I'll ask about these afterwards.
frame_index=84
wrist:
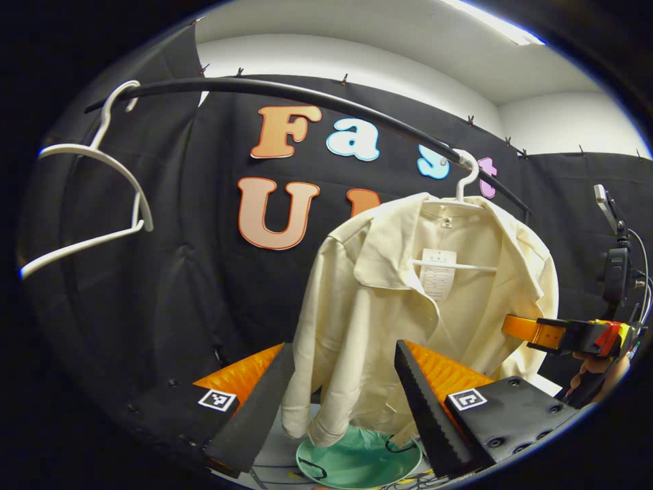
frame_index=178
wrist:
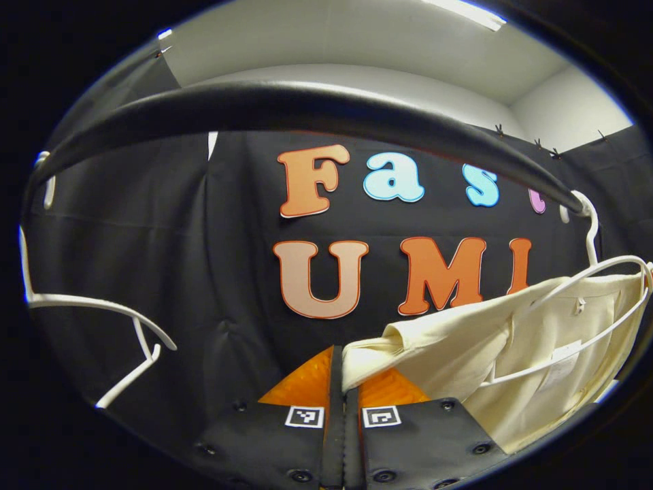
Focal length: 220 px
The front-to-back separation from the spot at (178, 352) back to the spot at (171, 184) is 0.10 m.
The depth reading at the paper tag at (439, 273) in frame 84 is 0.29 m.
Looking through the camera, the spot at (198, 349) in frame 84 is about 0.77 m away.
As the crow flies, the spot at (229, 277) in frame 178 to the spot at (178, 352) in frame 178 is 0.39 m.
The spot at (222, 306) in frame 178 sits 0.74 m from the camera.
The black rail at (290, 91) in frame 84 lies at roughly 0.16 m from the camera.
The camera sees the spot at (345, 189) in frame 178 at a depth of 0.80 m.
